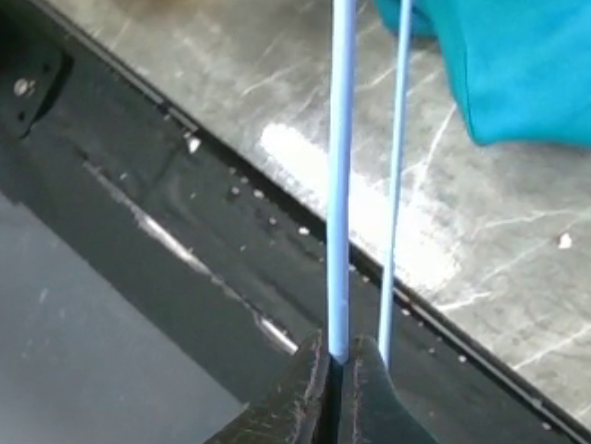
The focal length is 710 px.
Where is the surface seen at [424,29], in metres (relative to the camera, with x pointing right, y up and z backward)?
(0.071, 0.104, -0.384)

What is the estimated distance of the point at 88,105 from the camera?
19.99 inches

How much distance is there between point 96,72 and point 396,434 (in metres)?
0.461

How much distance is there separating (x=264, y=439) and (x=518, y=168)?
31.8 centimetres

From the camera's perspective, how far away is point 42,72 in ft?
1.701

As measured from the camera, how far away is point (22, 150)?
531mm

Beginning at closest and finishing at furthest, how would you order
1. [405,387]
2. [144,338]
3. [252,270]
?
1. [405,387]
2. [252,270]
3. [144,338]

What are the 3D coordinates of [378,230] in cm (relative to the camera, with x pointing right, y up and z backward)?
(4.9, -0.5, -41.2)

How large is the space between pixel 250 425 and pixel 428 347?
1.036ft

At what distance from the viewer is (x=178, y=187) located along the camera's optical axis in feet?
1.551

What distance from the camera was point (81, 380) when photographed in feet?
1.663

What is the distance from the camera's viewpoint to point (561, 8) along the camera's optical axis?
29.6cm

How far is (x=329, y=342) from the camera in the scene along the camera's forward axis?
13.4 cm

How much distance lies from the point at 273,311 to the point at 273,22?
0.178m

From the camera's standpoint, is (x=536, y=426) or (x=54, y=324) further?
(x=54, y=324)

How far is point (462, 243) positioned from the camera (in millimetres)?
389

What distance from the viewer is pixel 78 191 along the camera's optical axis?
1.665 ft

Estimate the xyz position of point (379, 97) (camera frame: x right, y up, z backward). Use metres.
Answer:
(0.050, 0.072, -0.412)

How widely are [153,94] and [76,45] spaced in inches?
2.81

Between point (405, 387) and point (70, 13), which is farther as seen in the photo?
point (70, 13)

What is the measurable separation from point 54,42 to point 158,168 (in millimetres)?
126

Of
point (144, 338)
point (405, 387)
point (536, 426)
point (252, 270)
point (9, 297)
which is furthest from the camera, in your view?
point (9, 297)

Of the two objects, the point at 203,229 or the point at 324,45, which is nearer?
the point at 324,45
